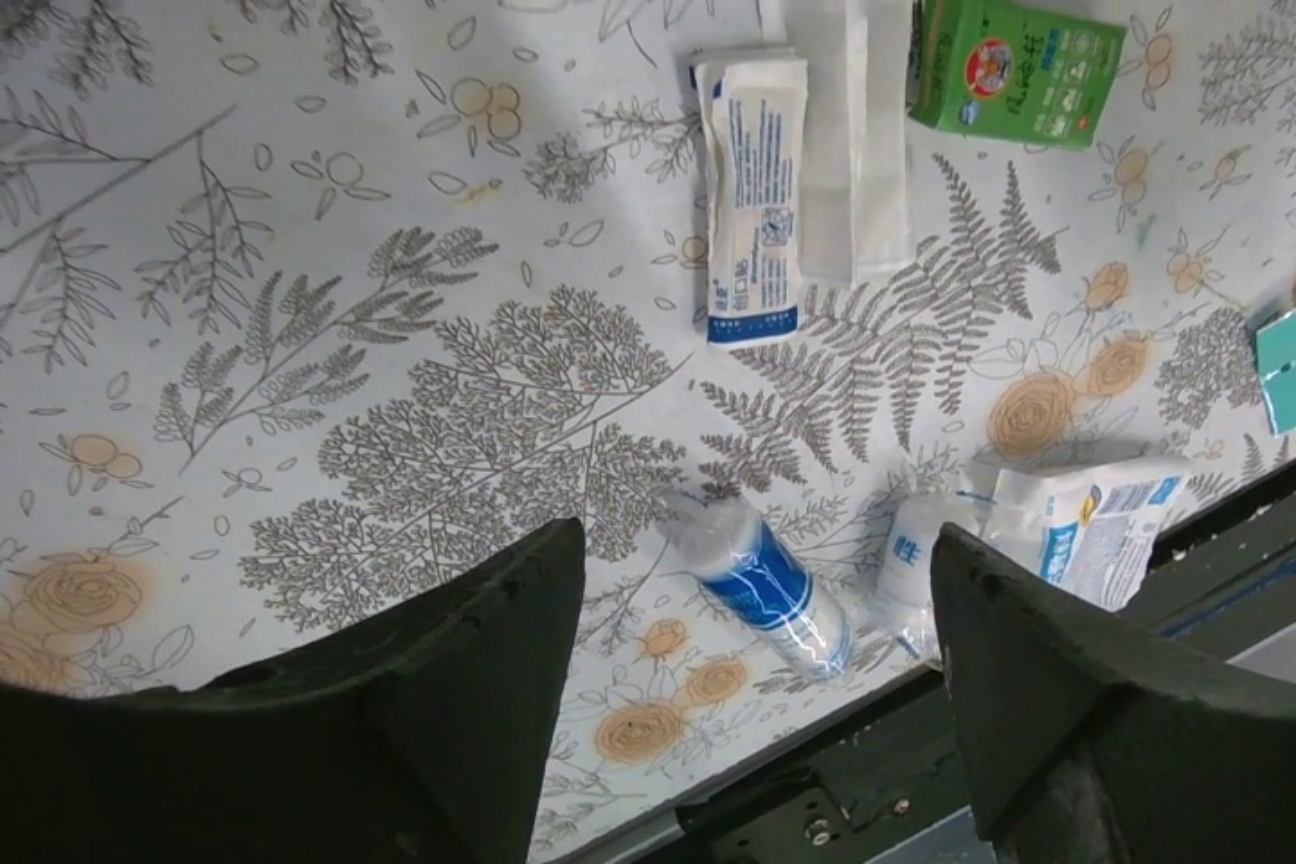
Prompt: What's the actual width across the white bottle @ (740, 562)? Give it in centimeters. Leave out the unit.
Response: 2.9

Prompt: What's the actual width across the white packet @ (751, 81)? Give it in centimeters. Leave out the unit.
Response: 2.5

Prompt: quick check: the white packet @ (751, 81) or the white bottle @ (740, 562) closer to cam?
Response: white packet

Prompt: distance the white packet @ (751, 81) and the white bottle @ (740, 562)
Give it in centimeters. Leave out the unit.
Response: 14.8

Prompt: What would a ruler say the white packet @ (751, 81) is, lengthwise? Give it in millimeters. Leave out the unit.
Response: 82

